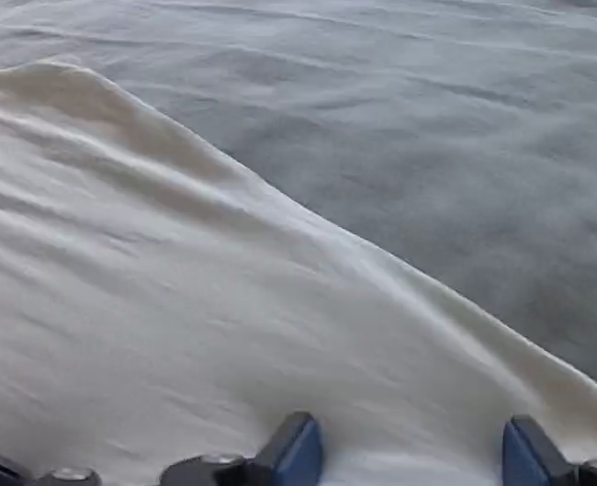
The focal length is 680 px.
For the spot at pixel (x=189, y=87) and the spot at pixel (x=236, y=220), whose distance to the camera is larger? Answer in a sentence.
The spot at pixel (x=189, y=87) is the farther one.
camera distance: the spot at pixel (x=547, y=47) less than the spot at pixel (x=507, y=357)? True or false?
false
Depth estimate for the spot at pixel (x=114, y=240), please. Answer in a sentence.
I'd estimate 230 millimetres.
